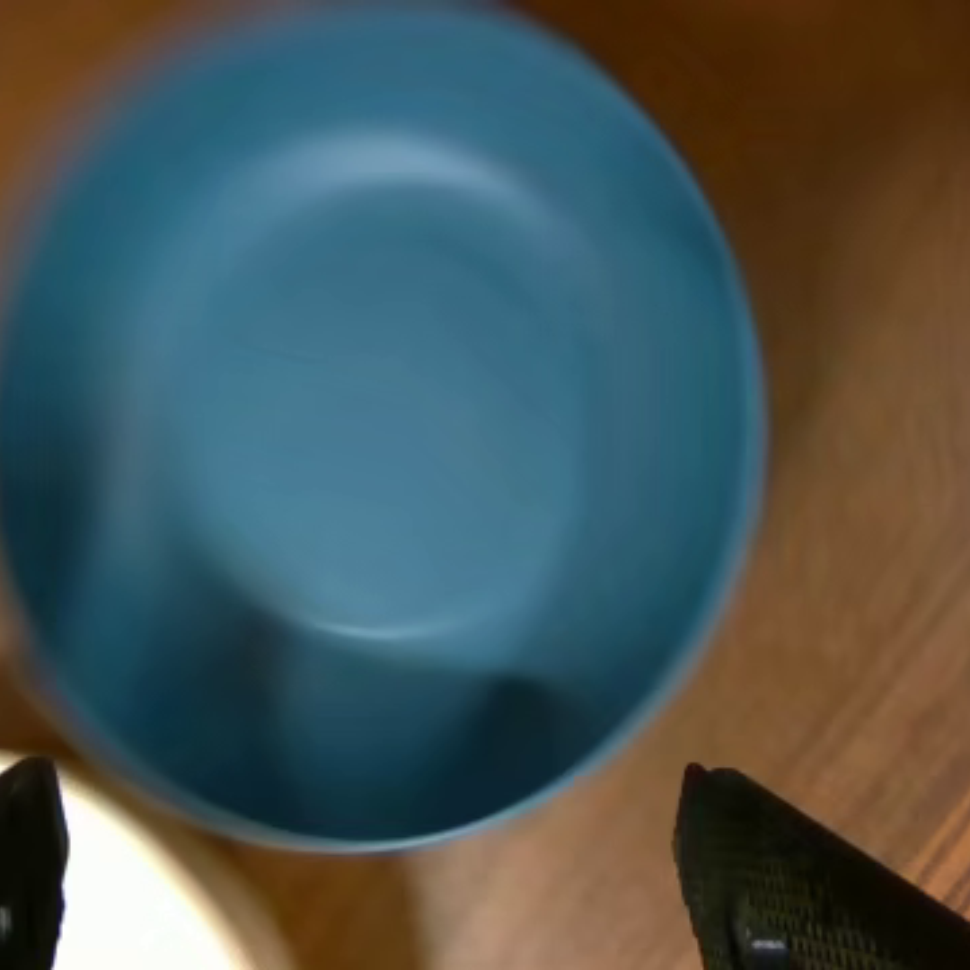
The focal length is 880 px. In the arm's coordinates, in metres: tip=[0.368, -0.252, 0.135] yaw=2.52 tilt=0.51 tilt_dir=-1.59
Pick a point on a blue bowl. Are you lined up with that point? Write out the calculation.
Blue bowl: at (375, 429)
Spot straight below the gripper: (552, 611)
Offset right in the picture ≈ -0.049 m
Offset up in the picture ≈ 0.046 m
Picture right, in the arm's axes = (cos(yaw), sin(yaw)) = (cos(2.52), sin(2.52)) = (-0.813, 0.582)
Picture up, in the arm's axes = (-sin(yaw), cos(yaw)) = (-0.582, -0.813)
Move = offset right × picture right + offset up × picture up = -0.049 × (-0.813, 0.582) + 0.046 × (-0.582, -0.813) = (0.013, -0.066) m
New position = tip + move = (0.368, -0.252) + (0.013, -0.066) = (0.381, -0.318) m
Length of the move = √(0.013² + (-0.066)²) = 0.067 m
Lined up (within 0.02 m)? 0.067 ≥ 0.02, so no
